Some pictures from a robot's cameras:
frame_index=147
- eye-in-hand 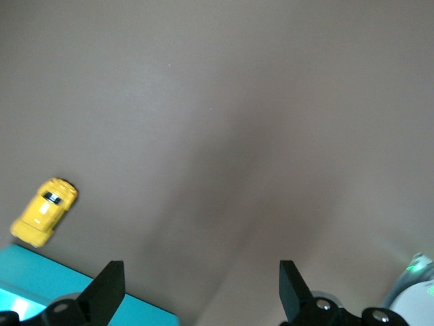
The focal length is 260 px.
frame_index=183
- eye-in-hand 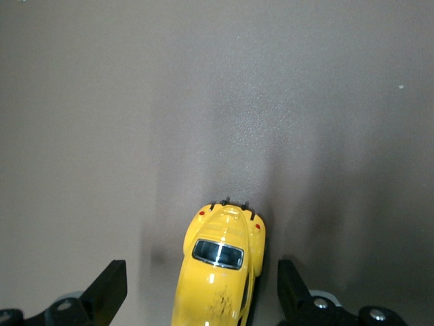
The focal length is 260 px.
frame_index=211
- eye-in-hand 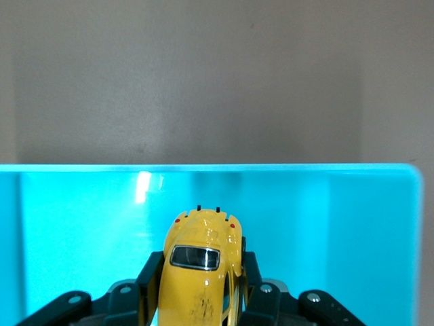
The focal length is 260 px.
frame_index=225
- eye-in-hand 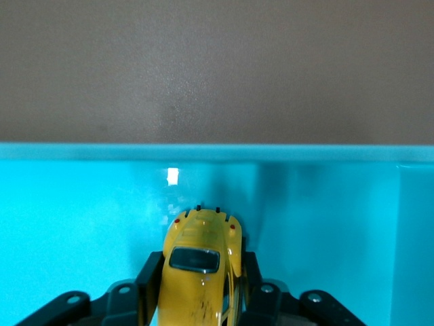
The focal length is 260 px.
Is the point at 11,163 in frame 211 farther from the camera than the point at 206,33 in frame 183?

Yes

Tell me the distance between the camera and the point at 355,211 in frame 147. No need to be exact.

50 cm

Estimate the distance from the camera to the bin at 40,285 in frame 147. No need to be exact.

35 cm

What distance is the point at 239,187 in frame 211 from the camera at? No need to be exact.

25 cm

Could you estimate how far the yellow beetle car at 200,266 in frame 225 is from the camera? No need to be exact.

13 cm

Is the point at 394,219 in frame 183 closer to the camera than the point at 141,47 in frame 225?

Yes

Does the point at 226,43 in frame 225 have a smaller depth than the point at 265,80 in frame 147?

Yes

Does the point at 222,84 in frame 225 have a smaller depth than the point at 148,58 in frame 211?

Yes

